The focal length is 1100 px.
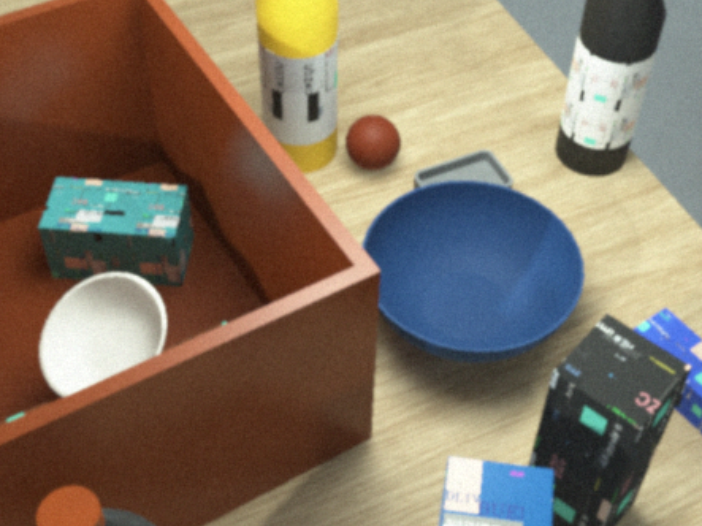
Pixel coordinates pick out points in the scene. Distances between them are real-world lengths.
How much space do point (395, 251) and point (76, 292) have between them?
292 mm

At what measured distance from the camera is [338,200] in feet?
3.64

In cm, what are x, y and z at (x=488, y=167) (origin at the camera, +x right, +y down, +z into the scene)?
(14.3, -10.0, 114.0)

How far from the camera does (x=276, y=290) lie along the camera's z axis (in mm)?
961

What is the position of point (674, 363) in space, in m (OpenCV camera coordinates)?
(0.221, 0.069, 0.746)

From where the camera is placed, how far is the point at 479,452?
924 millimetres

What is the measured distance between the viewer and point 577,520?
834 millimetres

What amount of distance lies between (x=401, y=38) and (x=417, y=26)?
31 mm

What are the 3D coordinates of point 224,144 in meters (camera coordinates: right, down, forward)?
(-0.106, -0.099, 0.927)

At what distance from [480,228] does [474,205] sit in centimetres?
2.4

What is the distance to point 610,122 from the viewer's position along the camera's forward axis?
107.9cm

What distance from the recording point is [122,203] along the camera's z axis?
39.43 inches

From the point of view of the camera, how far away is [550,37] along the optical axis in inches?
108.56

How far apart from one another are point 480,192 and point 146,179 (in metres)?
0.34

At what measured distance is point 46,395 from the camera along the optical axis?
95.3 centimetres

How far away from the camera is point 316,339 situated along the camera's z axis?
0.78 m
